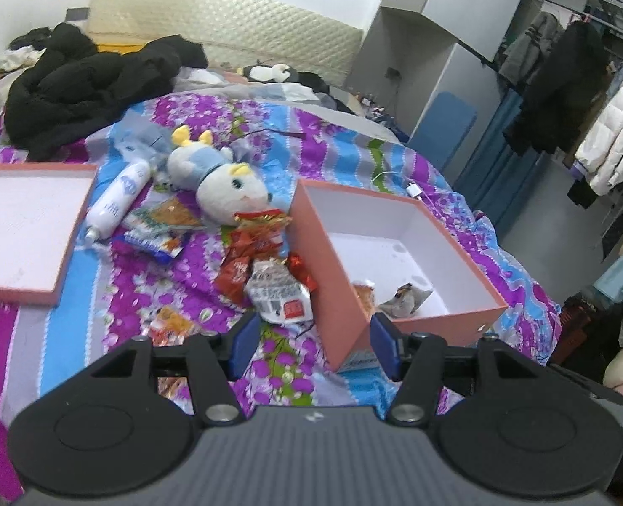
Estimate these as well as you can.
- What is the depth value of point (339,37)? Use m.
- Looks like 1.806 metres.
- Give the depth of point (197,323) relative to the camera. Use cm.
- Close to 41.4 centimetres.
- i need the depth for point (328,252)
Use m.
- 0.454 metres from the camera.
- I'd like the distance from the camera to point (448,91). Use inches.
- Depth: 73.7 inches.
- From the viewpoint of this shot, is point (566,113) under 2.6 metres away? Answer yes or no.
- Yes.
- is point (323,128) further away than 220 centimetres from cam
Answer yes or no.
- No.
